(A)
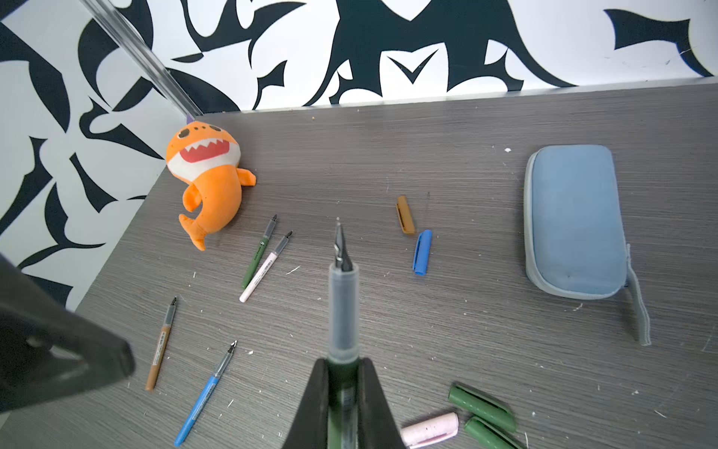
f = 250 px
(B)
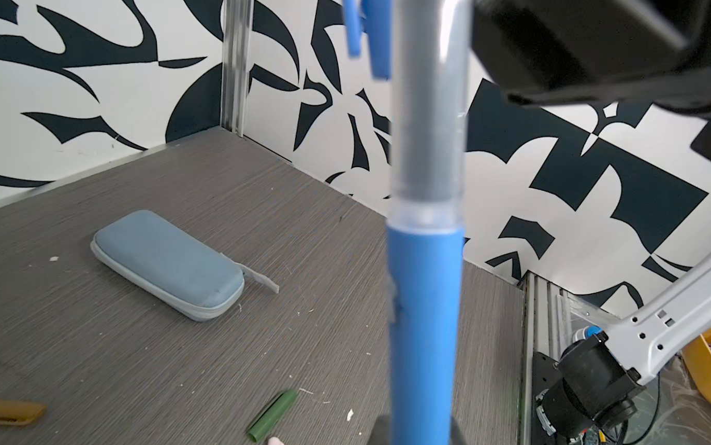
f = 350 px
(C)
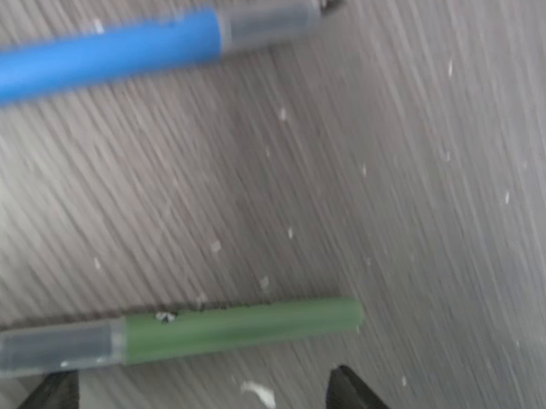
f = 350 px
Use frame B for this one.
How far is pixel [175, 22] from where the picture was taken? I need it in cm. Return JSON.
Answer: {"estimate_cm": 65.5}
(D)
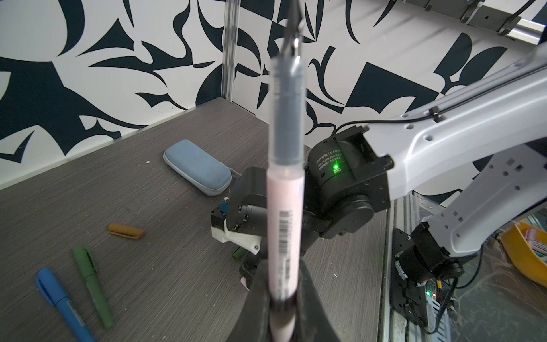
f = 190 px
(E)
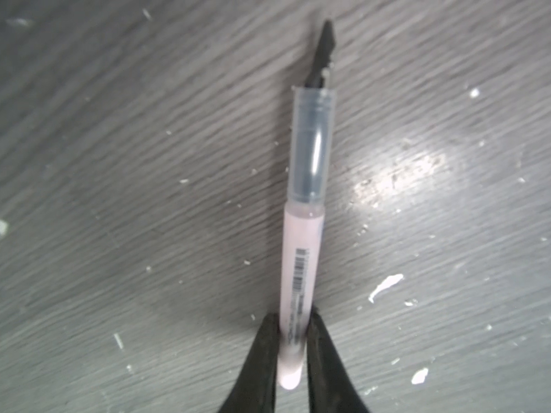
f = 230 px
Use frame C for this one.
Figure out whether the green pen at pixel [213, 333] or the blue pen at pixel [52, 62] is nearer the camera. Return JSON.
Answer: {"estimate": "blue pen"}
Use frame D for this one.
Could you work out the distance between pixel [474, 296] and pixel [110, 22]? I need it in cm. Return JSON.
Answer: {"estimate_cm": 100.2}
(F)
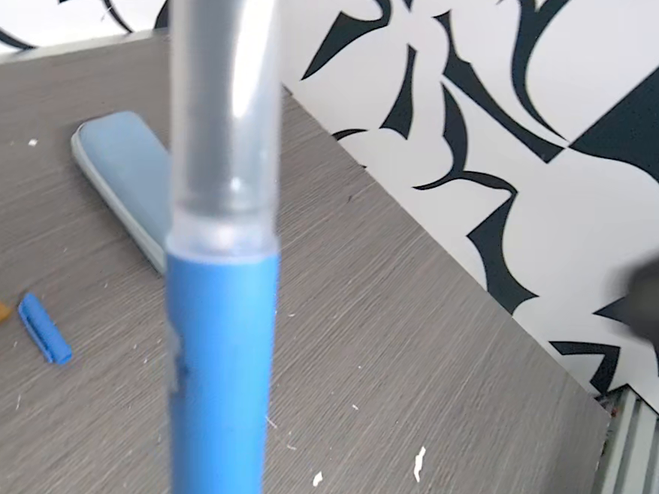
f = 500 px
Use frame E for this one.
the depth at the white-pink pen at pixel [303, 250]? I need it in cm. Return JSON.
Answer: {"estimate_cm": 7.0}
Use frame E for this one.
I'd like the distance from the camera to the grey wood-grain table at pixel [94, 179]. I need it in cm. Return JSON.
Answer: {"estimate_cm": 7.3}
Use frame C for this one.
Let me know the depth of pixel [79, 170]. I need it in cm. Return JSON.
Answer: {"estimate_cm": 8.3}
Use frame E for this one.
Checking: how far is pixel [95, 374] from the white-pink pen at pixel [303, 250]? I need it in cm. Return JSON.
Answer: {"estimate_cm": 11.8}
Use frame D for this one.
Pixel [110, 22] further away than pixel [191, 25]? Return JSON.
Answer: {"estimate": false}
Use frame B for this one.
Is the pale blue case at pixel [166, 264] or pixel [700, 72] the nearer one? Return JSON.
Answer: {"estimate": "pixel [700, 72]"}
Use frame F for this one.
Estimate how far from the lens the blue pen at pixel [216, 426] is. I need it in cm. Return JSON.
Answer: {"estimate_cm": 4.9}
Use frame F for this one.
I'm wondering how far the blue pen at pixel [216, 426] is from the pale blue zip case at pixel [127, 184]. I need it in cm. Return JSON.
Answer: {"estimate_cm": 42.2}
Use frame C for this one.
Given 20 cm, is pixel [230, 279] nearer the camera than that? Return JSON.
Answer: {"estimate": true}
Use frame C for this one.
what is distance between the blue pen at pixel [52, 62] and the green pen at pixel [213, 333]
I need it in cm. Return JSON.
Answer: {"estimate_cm": 8.2}
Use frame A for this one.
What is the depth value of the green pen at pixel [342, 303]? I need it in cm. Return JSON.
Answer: {"estimate_cm": 8.3}
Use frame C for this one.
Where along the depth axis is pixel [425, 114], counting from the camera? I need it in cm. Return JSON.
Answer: {"estimate_cm": 13.8}
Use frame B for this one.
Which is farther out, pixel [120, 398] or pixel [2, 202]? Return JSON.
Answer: {"estimate": "pixel [2, 202]"}
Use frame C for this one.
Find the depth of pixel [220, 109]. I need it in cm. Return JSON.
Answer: {"estimate_cm": 9.9}
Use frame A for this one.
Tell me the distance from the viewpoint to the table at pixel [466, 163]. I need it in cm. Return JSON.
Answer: {"estimate_cm": 37.9}
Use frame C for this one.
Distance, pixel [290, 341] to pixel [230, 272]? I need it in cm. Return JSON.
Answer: {"estimate_cm": 3.5}
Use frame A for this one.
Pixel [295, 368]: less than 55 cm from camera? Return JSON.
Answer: {"estimate": true}
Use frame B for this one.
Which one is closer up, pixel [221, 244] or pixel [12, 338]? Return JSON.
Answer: {"estimate": "pixel [12, 338]"}
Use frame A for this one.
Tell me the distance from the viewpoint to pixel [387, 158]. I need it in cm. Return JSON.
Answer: {"estimate_cm": 42.7}
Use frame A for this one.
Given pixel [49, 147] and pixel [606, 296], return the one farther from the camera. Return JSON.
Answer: {"estimate": "pixel [49, 147]"}
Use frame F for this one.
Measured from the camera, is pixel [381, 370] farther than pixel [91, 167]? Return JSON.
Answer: {"estimate": true}
